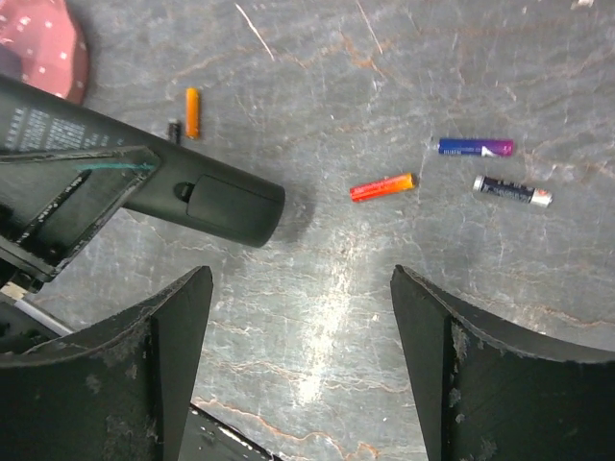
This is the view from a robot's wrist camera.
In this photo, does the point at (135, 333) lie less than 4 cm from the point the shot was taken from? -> no
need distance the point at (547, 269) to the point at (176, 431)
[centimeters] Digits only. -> 21.5
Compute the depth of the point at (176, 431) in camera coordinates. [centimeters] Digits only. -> 10.9
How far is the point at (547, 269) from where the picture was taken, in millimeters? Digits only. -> 220
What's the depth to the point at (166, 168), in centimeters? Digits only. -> 21.7
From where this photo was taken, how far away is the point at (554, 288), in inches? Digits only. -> 8.6
